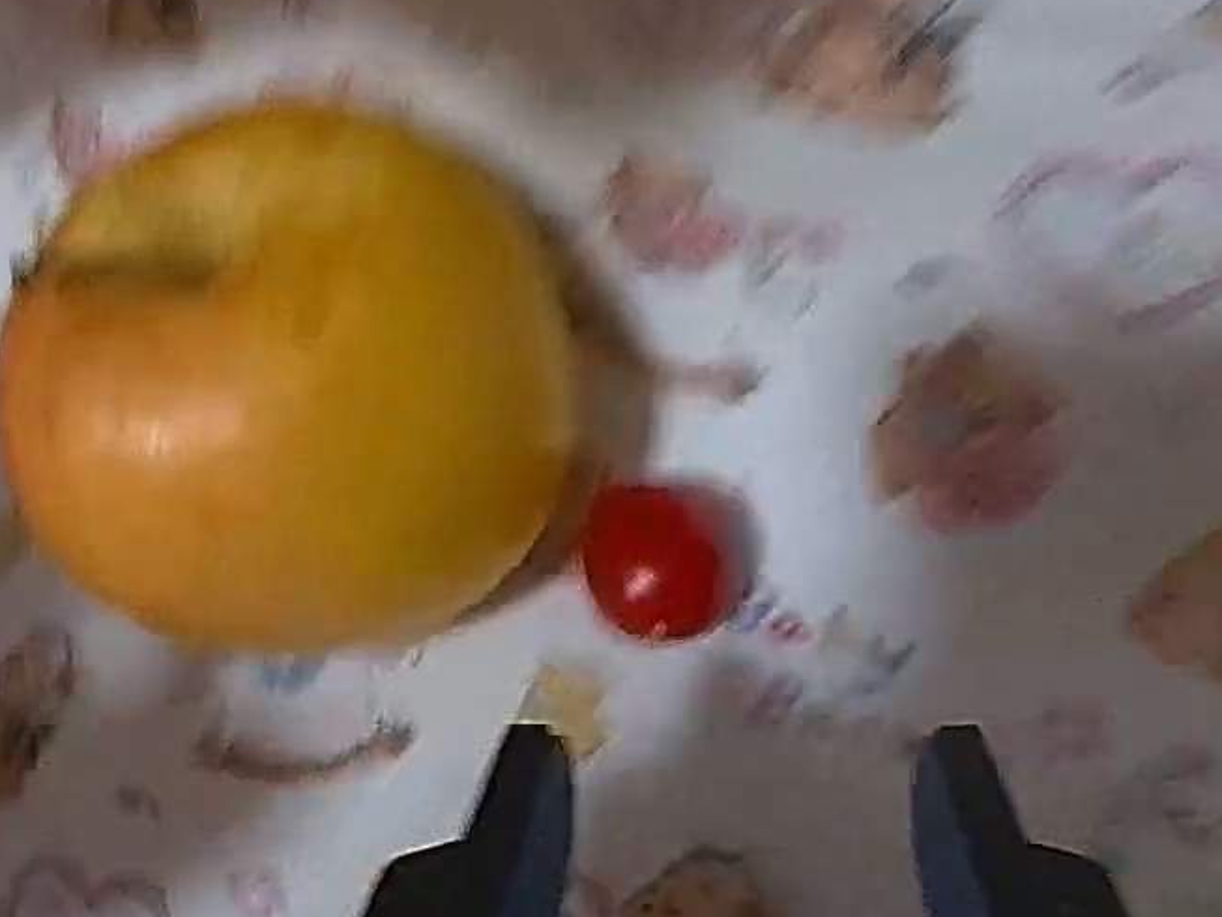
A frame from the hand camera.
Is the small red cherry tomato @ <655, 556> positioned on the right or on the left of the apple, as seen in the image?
right
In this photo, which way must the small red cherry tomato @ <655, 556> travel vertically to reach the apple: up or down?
up
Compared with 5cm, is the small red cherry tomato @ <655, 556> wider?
no
